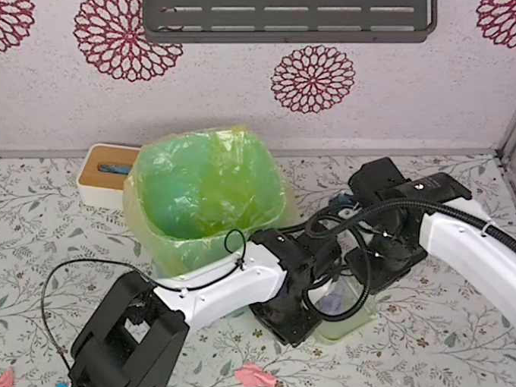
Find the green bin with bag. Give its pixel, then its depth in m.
(195, 199), 0.983 m
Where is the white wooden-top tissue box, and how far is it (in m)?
(103, 171), 1.153 m
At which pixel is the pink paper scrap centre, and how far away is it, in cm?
(250, 375), 90.6 cm
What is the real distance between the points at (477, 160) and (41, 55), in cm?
93.7
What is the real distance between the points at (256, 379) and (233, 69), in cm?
59.2
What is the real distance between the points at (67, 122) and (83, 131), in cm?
4.1
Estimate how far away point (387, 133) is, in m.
1.263
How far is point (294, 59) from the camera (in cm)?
110.9
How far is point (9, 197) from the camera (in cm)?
116.5
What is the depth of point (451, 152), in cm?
125.6
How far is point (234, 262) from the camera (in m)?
0.656
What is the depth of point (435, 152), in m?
1.271
